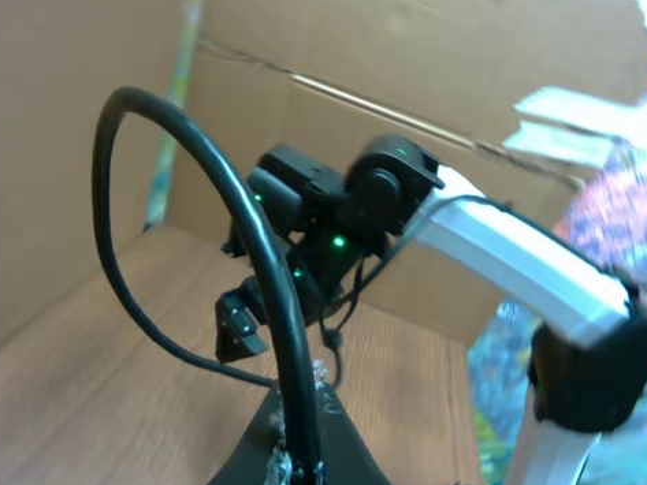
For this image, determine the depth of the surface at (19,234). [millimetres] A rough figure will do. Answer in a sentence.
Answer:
The depth is 606 millimetres.
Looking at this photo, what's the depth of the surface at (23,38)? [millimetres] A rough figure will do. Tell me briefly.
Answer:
Around 498 millimetres.
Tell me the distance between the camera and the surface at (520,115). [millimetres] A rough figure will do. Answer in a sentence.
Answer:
I'd say 823 millimetres.
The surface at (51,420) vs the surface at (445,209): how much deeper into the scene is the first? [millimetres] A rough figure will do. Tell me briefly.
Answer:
239 millimetres, approximately.
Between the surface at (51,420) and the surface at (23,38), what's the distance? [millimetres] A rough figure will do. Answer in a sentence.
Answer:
They're about 495 millimetres apart.
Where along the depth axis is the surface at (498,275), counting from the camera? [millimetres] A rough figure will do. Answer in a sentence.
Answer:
The camera is 375 millimetres from the surface at (498,275).
